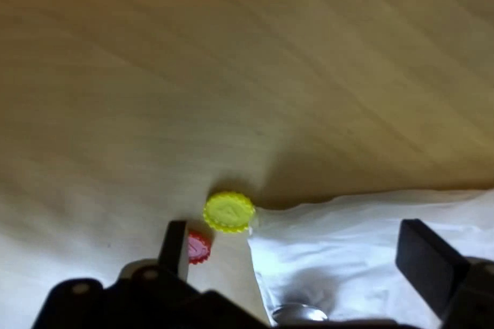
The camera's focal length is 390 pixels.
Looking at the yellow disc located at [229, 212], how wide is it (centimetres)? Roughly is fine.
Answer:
Something like 3 centimetres.
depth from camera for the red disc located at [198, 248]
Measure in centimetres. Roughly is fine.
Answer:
28 centimetres.
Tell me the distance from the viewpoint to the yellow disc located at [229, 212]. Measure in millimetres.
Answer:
About 245 millimetres.
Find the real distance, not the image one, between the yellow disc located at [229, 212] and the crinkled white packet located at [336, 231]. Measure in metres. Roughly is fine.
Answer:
~0.07 metres
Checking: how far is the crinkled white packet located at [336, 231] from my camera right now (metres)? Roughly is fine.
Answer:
Approximately 0.24 metres.
